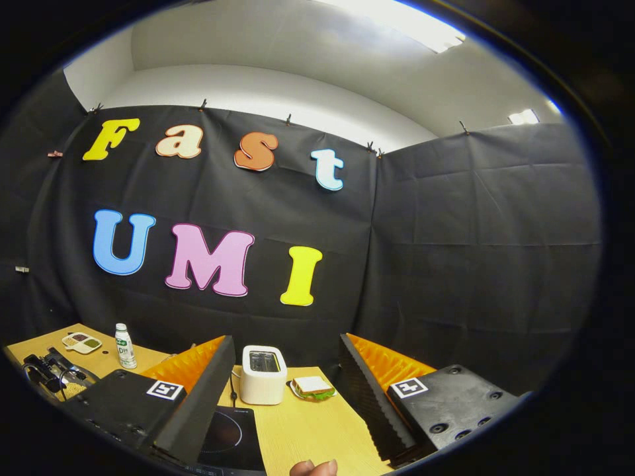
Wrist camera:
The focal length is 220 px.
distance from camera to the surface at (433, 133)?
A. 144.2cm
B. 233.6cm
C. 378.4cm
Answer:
B. 233.6cm
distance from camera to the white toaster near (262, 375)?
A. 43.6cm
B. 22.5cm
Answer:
A. 43.6cm
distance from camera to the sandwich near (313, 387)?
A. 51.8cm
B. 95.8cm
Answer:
A. 51.8cm
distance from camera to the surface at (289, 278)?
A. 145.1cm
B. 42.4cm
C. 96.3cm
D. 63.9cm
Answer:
C. 96.3cm
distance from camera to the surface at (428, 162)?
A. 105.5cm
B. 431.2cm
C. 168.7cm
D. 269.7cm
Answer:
A. 105.5cm
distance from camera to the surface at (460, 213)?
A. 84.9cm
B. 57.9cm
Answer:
A. 84.9cm
